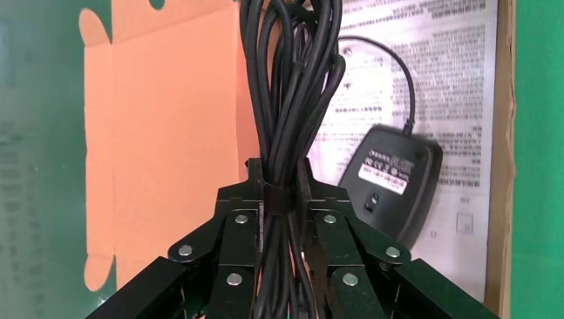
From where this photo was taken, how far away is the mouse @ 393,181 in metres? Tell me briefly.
0.258 metres from the camera.
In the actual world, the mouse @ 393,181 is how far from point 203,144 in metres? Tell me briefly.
About 0.161 metres, straight-line.
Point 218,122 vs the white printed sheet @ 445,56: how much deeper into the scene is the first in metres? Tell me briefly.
Around 0.064 metres, I think.
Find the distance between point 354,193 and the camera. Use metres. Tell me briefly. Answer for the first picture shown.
Close to 0.275 metres.
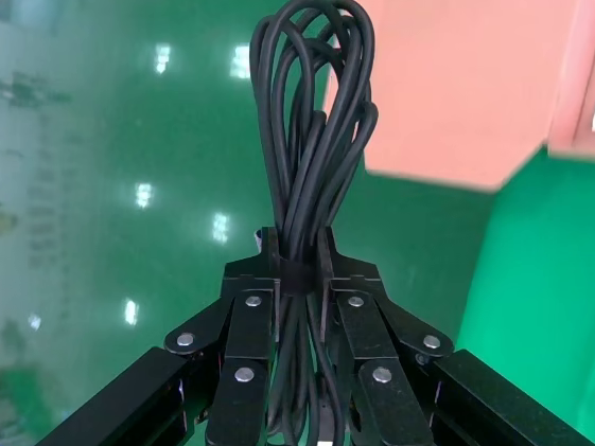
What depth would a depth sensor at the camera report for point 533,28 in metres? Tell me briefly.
About 0.380 metres from the camera.
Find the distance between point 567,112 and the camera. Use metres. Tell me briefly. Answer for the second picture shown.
Around 0.378 metres.
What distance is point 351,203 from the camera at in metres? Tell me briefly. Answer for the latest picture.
0.534 metres.
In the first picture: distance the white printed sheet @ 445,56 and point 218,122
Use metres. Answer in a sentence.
It's about 0.174 metres.
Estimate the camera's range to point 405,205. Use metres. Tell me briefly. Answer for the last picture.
Around 0.487 metres.
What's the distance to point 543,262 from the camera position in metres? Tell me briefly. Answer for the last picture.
Maybe 0.399 metres.
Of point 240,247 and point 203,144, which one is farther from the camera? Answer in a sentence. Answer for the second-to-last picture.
I'd go with point 203,144.
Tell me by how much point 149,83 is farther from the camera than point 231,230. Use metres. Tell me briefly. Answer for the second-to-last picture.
About 0.255 metres further away.
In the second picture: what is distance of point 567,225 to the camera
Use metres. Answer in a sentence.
Its depth is about 0.387 metres.
